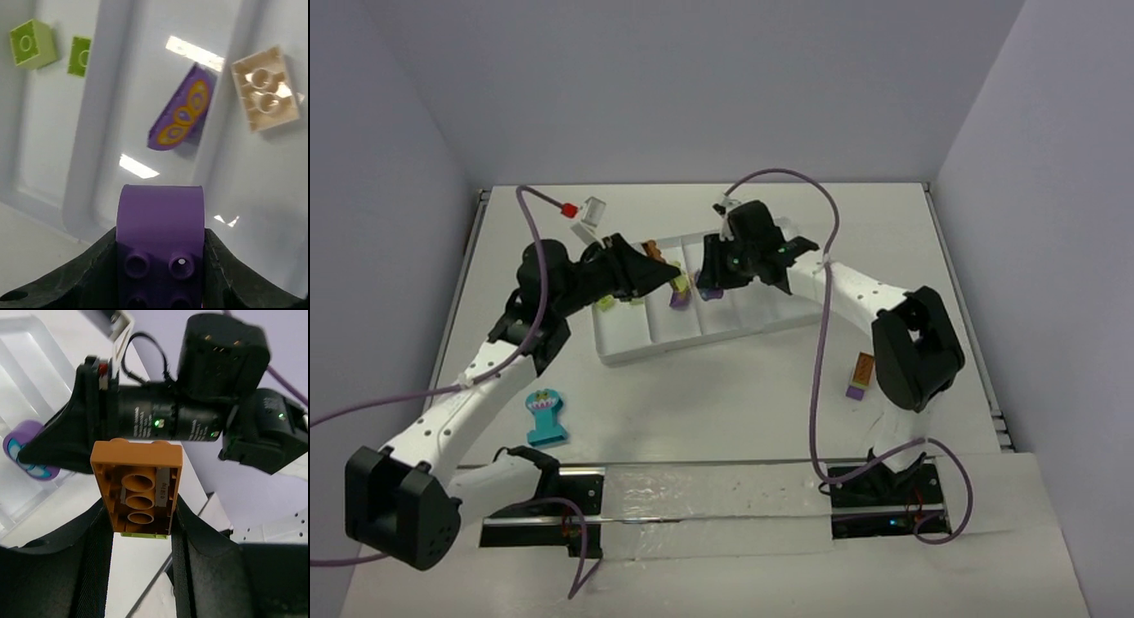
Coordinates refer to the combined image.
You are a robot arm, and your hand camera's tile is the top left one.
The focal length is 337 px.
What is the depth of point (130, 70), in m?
0.27
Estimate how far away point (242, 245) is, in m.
0.25
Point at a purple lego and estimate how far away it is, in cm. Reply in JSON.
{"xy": [159, 257], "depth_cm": 12.4}
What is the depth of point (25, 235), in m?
0.36
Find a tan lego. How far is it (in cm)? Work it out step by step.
Location: (266, 88)
Edges: (254, 54), (277, 126)
Size in the image = √((277 - 254)² + (126 - 54)²) = 76 px
True size ≈ 4.7 cm
Depth = focal length × true size / size in the image = 337 × 4.7 / 76 = 20.8 cm
